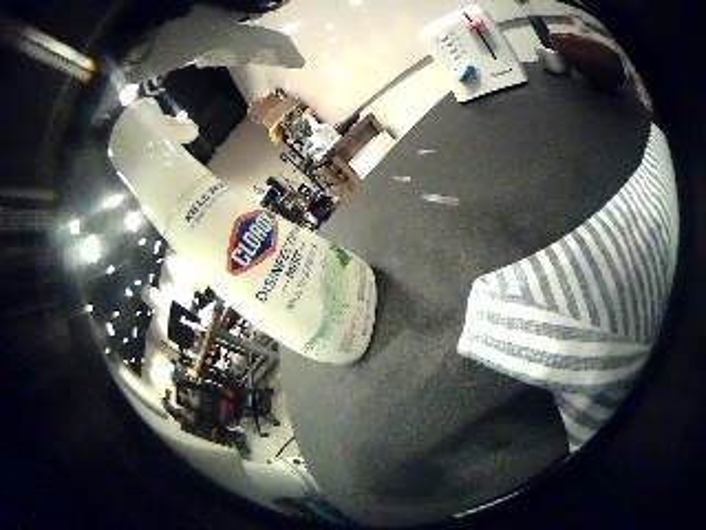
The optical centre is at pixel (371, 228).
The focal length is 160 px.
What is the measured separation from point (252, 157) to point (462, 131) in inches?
251.63

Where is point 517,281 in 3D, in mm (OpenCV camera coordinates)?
(82, 33, 73)

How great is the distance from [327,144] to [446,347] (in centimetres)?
108.9

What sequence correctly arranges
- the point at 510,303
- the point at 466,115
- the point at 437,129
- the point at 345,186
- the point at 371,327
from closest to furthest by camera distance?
the point at 510,303, the point at 371,327, the point at 466,115, the point at 437,129, the point at 345,186

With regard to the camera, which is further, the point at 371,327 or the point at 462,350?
the point at 371,327

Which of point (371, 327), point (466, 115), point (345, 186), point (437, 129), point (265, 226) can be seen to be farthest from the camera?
point (345, 186)

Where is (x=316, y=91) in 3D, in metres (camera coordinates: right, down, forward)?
(-0.528, -1.209, 1.215)

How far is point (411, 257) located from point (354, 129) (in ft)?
3.373

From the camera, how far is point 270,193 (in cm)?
431.1

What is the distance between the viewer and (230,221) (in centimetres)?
6.8

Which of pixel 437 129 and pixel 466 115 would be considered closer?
pixel 466 115

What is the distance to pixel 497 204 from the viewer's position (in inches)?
4.70

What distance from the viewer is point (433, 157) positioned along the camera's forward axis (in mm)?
234

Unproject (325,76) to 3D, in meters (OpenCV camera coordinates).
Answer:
(-0.371, -1.118, 0.958)

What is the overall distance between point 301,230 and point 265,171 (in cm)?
619.2

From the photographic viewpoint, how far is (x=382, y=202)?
0.251 meters

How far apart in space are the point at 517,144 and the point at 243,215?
0.252 m

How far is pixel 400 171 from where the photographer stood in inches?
10.93

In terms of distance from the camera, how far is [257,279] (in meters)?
0.072

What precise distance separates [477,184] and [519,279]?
0.105m

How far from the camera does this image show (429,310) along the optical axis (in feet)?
0.353

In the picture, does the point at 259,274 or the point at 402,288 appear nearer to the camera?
the point at 259,274

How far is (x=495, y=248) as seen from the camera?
101mm
